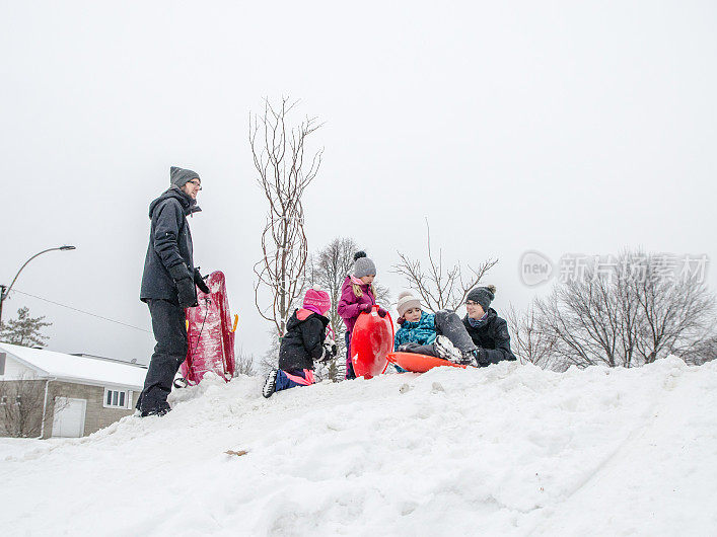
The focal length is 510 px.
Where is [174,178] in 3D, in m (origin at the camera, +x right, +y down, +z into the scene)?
(-2.05, -1.00, 5.59)

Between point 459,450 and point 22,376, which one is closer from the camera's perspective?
point 459,450

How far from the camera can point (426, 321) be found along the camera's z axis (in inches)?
229

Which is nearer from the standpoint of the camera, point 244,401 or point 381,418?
point 381,418

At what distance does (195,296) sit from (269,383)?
114cm

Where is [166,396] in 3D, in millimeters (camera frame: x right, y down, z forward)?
(-1912, 1280, 4990)

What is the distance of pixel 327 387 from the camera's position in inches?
192

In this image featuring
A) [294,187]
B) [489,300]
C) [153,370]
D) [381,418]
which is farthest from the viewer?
[294,187]

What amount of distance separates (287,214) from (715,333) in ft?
71.7

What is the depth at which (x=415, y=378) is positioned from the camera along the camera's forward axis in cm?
450

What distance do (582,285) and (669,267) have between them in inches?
145

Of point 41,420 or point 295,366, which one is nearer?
point 295,366

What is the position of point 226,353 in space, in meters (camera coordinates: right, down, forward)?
(-1.62, 1.04, 6.17)

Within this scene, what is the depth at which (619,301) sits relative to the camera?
912 inches

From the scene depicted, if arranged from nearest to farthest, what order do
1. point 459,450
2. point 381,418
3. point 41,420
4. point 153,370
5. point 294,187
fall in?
point 459,450 → point 381,418 → point 153,370 → point 294,187 → point 41,420

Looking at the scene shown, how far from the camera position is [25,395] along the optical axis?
22571mm

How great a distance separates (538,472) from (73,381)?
28.6 meters

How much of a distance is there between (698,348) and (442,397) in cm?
2255

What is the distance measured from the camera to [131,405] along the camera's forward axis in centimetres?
2988

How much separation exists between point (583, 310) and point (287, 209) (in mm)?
19836

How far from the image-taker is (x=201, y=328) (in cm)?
608

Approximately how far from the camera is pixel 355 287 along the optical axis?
252 inches

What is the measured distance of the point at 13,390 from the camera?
78.0 feet
